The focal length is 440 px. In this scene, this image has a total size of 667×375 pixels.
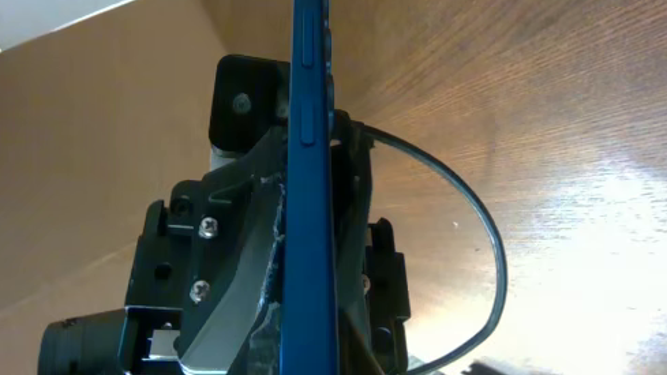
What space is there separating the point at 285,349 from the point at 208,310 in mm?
61

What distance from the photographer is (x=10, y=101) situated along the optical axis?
2.467ft

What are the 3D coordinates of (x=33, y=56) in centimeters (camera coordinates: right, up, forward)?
(-54.5, 23.7, 76.6)

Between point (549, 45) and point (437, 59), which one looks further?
point (437, 59)

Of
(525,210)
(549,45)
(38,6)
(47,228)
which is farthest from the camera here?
(47,228)

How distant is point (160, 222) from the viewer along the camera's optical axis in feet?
0.57

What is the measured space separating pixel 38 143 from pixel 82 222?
0.529 ft

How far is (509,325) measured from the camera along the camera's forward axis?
0.44 meters

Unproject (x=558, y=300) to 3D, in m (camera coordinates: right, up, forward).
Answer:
(0.175, -0.088, 0.355)

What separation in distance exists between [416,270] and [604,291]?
278 millimetres

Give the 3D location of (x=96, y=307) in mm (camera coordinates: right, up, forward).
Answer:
(-417, -210, 770)

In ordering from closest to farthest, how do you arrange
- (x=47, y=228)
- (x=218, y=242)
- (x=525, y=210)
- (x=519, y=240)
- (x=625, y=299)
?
1. (x=218, y=242)
2. (x=625, y=299)
3. (x=525, y=210)
4. (x=519, y=240)
5. (x=47, y=228)

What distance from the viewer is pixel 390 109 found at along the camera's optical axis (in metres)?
0.43

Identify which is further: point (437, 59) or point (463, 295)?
point (463, 295)

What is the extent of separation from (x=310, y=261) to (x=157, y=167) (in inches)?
31.40

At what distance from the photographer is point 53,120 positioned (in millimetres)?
769

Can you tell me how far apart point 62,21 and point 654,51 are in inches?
35.49

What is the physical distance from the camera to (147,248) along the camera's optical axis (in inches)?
6.66

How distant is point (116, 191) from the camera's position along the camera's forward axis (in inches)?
31.06

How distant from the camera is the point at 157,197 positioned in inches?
31.77

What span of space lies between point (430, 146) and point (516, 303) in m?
0.16

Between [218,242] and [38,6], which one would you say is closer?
[218,242]

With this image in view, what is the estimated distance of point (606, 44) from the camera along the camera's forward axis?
0.716 ft
